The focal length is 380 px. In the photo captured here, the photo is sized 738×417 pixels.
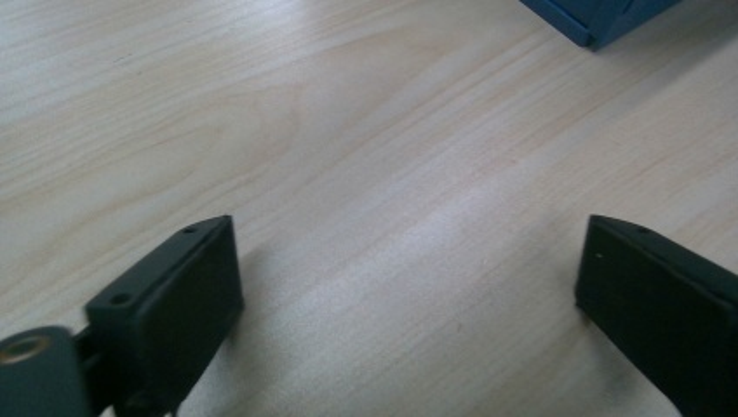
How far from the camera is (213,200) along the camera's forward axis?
0.117 metres

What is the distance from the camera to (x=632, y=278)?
0.069 metres

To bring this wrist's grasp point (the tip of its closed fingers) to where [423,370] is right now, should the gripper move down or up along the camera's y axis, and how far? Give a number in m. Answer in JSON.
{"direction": "down", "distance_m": 0.034}

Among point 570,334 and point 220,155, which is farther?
point 220,155

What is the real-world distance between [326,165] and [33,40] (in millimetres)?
130

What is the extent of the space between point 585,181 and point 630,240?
0.176ft

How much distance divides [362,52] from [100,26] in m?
0.107

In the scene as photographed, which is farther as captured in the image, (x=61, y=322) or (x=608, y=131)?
(x=608, y=131)

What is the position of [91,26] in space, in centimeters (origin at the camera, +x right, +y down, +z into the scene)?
(-11.1, -7.3, 15.0)

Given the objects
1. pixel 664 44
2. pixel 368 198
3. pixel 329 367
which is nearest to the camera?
pixel 329 367

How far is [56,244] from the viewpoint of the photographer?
111 millimetres

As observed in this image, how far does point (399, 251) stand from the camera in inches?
4.30

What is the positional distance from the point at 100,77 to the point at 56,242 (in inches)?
2.58

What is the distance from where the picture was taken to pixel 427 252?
10.9 cm

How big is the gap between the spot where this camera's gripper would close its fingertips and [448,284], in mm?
20

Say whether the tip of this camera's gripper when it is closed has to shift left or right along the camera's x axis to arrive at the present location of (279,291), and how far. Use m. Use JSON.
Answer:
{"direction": "left", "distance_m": 0.034}

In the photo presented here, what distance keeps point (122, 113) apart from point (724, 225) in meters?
0.197

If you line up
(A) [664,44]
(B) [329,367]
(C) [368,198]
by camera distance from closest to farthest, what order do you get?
(B) [329,367] → (C) [368,198] → (A) [664,44]

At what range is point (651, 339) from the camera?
66 mm

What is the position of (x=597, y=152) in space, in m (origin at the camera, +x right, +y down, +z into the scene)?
(0.074, -0.019, 0.122)

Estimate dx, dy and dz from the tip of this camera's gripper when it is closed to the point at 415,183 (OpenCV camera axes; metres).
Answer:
(0.005, -0.015, 0.005)

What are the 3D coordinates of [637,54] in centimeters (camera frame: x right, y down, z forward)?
(9.9, -5.7, 13.8)

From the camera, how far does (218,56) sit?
143 millimetres

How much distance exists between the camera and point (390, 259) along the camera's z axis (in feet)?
0.355

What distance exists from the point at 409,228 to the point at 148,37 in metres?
0.128

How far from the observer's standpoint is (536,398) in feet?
0.303

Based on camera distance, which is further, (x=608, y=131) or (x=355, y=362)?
(x=608, y=131)
